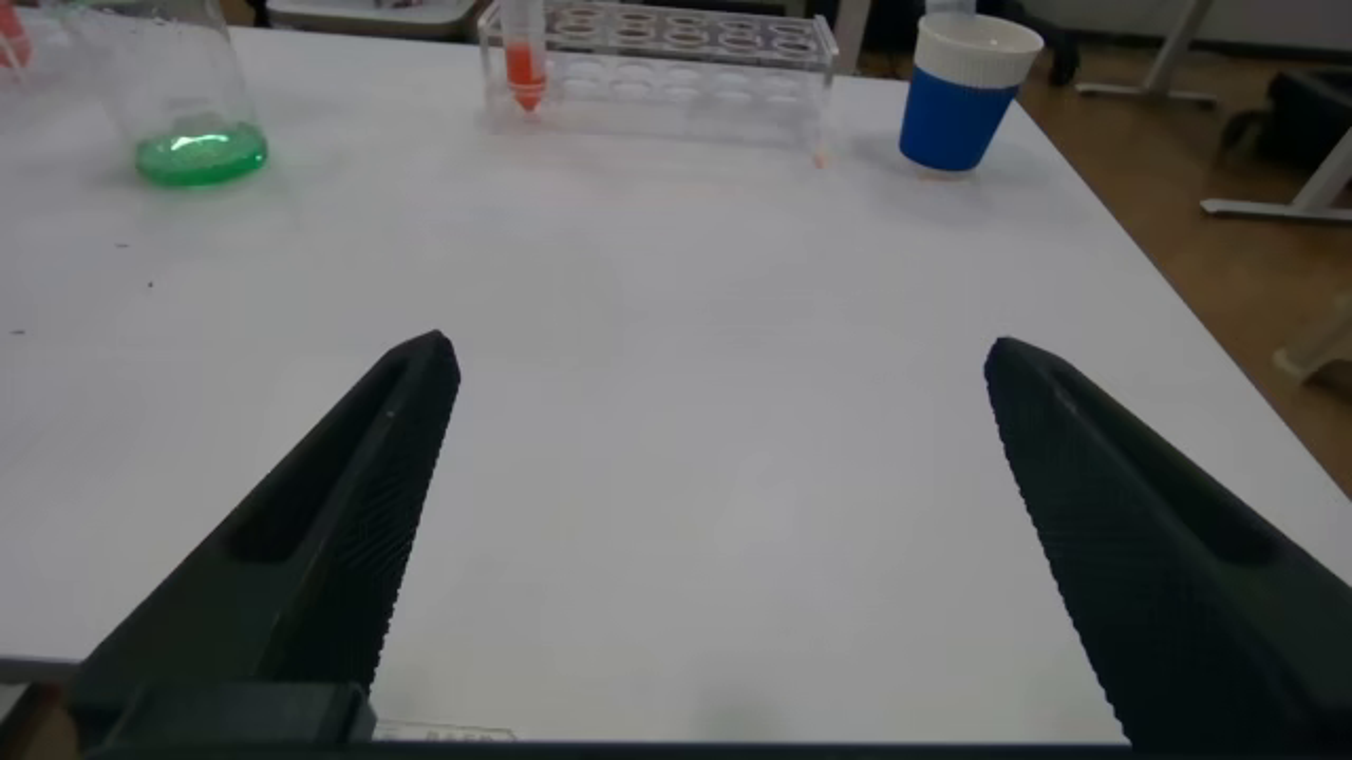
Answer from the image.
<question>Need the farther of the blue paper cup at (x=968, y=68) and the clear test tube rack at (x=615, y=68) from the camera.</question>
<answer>The clear test tube rack, it's more distant.</answer>
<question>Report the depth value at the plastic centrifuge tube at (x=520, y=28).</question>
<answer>Somewhere near 449 millimetres.</answer>
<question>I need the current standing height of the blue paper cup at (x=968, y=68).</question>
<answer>Its top is 93 millimetres up.</answer>
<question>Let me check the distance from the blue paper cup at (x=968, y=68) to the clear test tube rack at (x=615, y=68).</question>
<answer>I'd say 246 millimetres.</answer>
